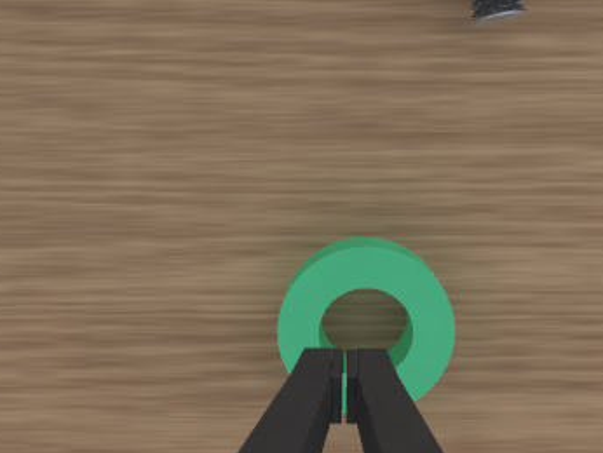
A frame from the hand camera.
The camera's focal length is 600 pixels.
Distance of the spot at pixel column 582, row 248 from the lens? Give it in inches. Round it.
8 inches
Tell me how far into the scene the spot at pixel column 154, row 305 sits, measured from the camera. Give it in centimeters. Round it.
22 centimeters
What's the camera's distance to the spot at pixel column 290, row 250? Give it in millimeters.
216 millimeters
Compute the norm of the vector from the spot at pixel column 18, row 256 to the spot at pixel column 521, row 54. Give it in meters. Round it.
0.19 meters
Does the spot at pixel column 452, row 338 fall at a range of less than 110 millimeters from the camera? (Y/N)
N
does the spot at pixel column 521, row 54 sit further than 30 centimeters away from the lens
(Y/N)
N
